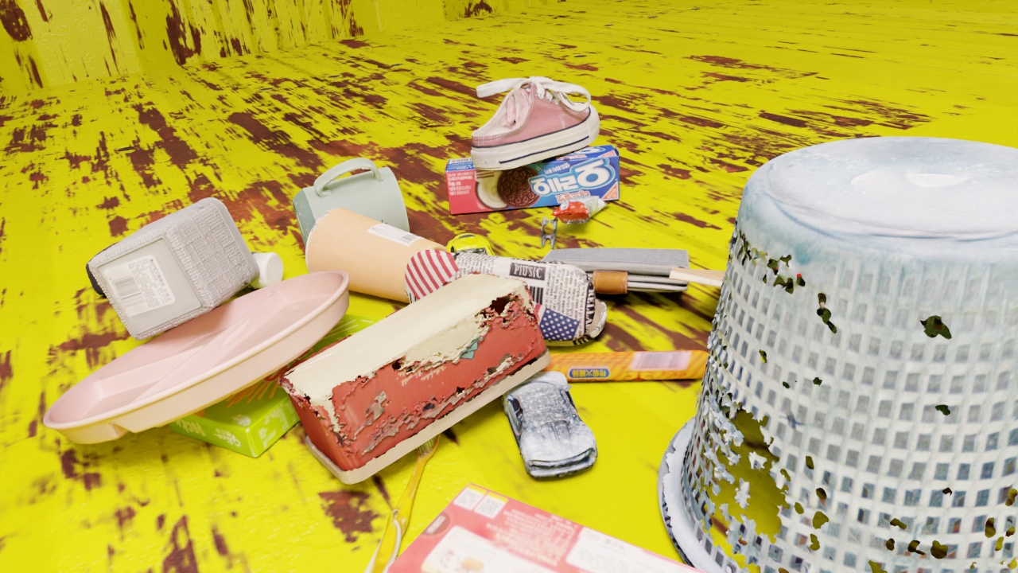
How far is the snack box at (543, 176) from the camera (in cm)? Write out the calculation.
Endpoints: (446, 188), (619, 171)
Physical size ≈ 20.8 cm
Apparent size = √((619 − 446)² + (188 − 171)²) = 174 px
Focal length ≈ 730 px
Distance = focal length × physical size ÷ apparent size = 730 × 20.8 ÷ 174 = 87.3 cm
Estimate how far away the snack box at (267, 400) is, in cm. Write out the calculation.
Endpoints: (187, 436), (373, 321)
Physical size ≈ 17.1 cm
Apparent size = √((373 − 187)² + (436 − 321)²) = 219 px
Distance = focal length × physical size ÷ apparent size = 730 × 17.1 ÷ 219 = 57.0 cm
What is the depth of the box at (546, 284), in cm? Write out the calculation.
Endpoints: (405, 284), (606, 310)
Physical size ≈ 16.5 cm
Apparent size = √((606 − 405)² + (310 − 284)²) = 203 px
Distance = focal length × physical size ÷ apparent size = 730 × 16.5 ÷ 203 = 59.3 cm
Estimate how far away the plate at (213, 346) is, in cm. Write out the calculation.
Endpoints: (48, 427), (348, 283)
Physical size ≈ 24.9 cm
Apparent size = √((348 − 48)² + (427 − 283)²) = 333 px
Distance = focal length × physical size ÷ apparent size = 730 × 24.9 ÷ 333 = 54.6 cm
